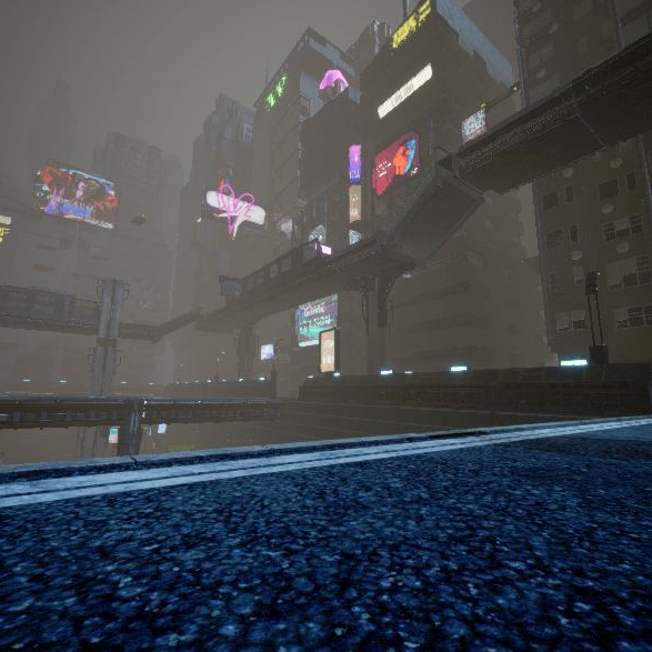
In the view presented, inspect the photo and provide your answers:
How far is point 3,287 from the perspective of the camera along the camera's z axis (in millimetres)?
40269

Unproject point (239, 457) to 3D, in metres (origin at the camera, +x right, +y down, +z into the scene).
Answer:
(-0.81, 1.22, 3.27)

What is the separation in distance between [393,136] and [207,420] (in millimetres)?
36286

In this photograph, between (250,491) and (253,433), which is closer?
(250,491)

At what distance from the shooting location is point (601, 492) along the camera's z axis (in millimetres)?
2239

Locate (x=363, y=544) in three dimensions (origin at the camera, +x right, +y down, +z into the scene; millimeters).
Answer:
(143, 845, 1372)

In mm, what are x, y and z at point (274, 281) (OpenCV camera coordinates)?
(-5721, -4917, 39126)

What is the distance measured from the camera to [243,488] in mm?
2130

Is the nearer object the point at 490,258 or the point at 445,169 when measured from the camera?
the point at 445,169

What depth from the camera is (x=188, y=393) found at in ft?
192

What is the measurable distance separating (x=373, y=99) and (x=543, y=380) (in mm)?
43028

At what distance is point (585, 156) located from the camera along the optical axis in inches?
819

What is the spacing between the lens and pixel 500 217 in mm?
41116

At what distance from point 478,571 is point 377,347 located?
1125 inches

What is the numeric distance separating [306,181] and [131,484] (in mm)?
59221

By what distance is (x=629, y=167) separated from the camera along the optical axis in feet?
79.5

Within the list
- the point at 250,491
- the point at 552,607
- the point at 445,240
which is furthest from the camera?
the point at 445,240

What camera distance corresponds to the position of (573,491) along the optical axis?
7.38 ft

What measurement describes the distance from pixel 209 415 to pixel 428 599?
3039 cm

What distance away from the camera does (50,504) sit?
1733 mm

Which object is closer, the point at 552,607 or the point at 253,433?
the point at 552,607

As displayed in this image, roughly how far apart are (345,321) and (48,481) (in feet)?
146

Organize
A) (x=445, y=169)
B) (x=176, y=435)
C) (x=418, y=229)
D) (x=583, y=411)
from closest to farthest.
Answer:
1. (x=583, y=411)
2. (x=445, y=169)
3. (x=418, y=229)
4. (x=176, y=435)
